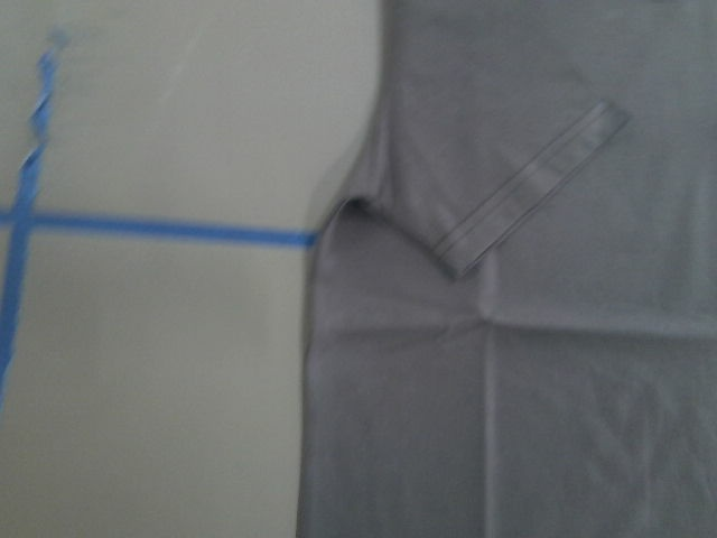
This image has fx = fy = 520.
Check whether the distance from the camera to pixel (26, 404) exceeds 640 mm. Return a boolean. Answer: False
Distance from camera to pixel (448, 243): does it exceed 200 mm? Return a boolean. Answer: True
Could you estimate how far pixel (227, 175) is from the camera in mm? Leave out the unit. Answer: 299
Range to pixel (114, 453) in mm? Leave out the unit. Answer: 262
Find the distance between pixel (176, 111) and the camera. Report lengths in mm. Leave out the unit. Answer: 300
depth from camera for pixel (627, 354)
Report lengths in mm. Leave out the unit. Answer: 324
